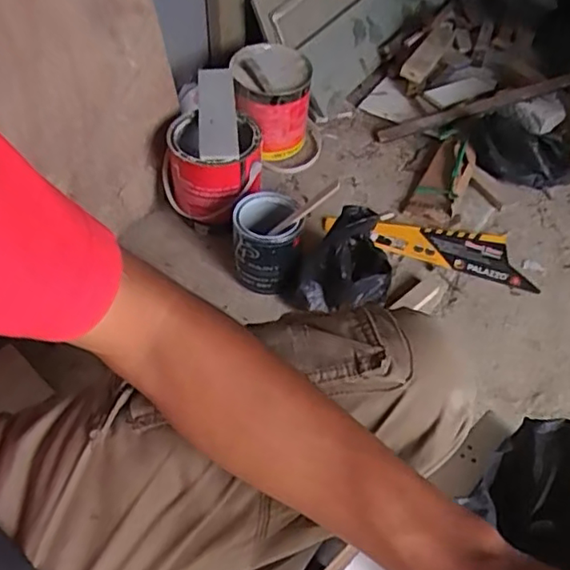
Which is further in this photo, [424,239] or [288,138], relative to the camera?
[288,138]

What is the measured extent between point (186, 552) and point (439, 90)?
1.189m

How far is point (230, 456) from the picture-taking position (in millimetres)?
359

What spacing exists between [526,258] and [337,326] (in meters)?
0.710

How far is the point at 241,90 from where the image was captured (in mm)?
1074

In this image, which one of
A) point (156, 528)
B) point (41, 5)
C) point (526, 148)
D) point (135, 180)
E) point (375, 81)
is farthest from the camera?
point (375, 81)

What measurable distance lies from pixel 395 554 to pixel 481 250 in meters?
0.781

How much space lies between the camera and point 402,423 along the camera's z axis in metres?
0.404

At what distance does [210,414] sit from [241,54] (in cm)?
91.9

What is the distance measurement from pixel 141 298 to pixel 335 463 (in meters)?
0.145

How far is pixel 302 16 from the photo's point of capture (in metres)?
1.208

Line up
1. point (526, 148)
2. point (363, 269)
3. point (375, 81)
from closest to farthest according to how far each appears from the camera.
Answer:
1. point (363, 269)
2. point (526, 148)
3. point (375, 81)

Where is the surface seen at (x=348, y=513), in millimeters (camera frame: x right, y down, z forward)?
(35, 126, 332)

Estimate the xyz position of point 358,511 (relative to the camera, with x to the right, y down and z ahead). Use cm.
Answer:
(4.0, 12.4, 32.9)

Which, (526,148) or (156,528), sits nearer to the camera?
(156,528)

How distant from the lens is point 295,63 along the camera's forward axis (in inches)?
43.62

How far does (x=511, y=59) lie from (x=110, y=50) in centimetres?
98.1

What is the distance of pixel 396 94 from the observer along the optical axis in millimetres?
1321

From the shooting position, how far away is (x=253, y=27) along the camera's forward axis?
1161 millimetres

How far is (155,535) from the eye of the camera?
1.345 ft

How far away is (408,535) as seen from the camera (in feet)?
1.047

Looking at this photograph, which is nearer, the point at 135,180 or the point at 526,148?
the point at 135,180

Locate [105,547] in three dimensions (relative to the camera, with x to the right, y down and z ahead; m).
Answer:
(-0.123, 0.179, 0.409)
